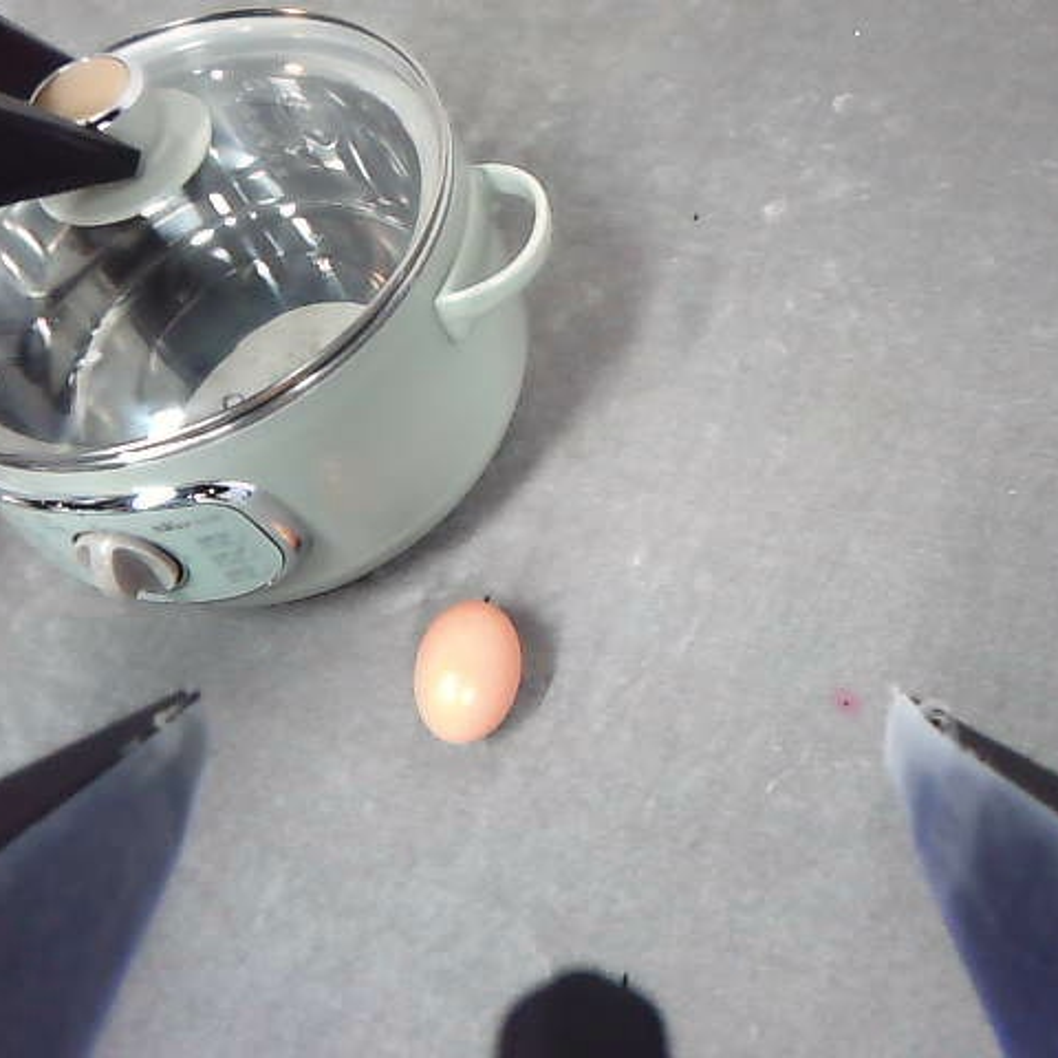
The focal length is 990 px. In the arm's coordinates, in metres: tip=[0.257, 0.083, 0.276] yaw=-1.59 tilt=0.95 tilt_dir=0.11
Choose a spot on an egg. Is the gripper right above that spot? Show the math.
Egg: pixel (468, 673)
Spot straight below the gripper: (689, 995)
Gap right in the picture ~ -0.076 m
Gap up in the picture ~ 0.110 m
Picture right, in the arm's axes = (cos(yaw), sin(yaw)) = (cos(-1.59), sin(-1.59)) = (-0.019, -1.000)
Picture up, in the arm's axes = (-sin(yaw), cos(yaw)) = (1.000, -0.019)
Move = gap right * picture right + gap up * picture up = -0.076 * (-0.019, -1.000) + 0.110 * (1.000, -0.019) = (0.111, 0.074) m
Goal = tip + move = (0.257, 0.083) + (0.111, 0.074) = (0.368, 0.157) m
Distance to move = sqrt(0.111**2 + 0.074**2) = 0.133 m
Lined up (within 0.02 m)? 0.133 >= 0.02, so no
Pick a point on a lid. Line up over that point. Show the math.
Lid: pixel (270, 245)
Spot straight below the gripper: (689, 995)
Gap right in the picture ~ -0.178 m
Gap up in the picture ~ 0.323 m
Picture right, in the arm's axes = (cos(yaw), sin(yaw)) = (cos(-1.59), sin(-1.59)) = (-0.019, -1.000)
Picture up, in the arm's axes = (-sin(yaw), cos(yaw)) = (1.000, -0.019)
Move = gap right * picture right + gap up * picture up = -0.178 * (-0.019, -1.000) + 0.323 * (1.000, -0.019) = (0.326, 0.172) m
Goal = tip + move = (0.257, 0.083) + (0.326, 0.172) = (0.583, 0.255) m
Distance to move = sqrt(0.326**2 + 0.172**2) = 0.369 m
Lined up to begin with (within 0.02 m)? 0.369 >= 0.02, so no
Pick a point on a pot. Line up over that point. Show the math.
Pot: pixel (402, 430)
Spot straight below the gripper: (689, 995)
Gap right in the picture ~ -0.093 m
Gap up in the picture ~ 0.185 m
Picture right, in the arm's axes = (cos(yaw), sin(yaw)) = (cos(-1.59), sin(-1.59)) = (-0.019, -1.000)
Picture up, in the arm's axes = (-sin(yaw), cos(yaw)) = (1.000, -0.019)
Move = gap right * picture right + gap up * picture up = -0.093 * (-0.019, -1.000) + 0.185 * (1.000, -0.019) = (0.187, 0.089) m
Goal = tip + move = (0.257, 0.083) + (0.187, 0.089) = (0.444, 0.172) m
Distance to move = sqrt(0.187**2 + 0.089**2) = 0.207 m
Lined up to begin with (within 0.02 m)? 0.207 >= 0.02, so no
